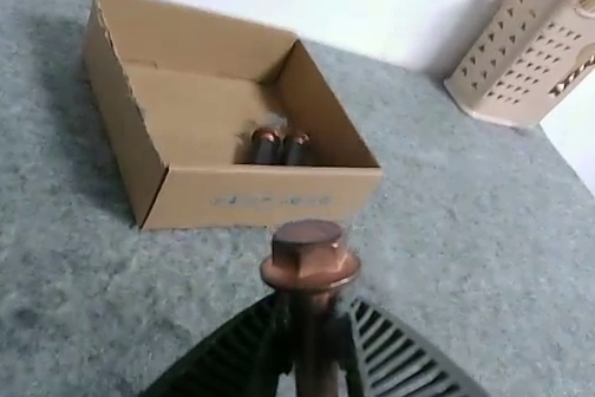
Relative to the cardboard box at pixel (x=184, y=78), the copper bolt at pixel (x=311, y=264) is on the right in the image.
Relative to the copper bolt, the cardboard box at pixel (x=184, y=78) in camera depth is farther.
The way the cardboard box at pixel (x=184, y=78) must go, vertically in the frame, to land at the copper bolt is down.
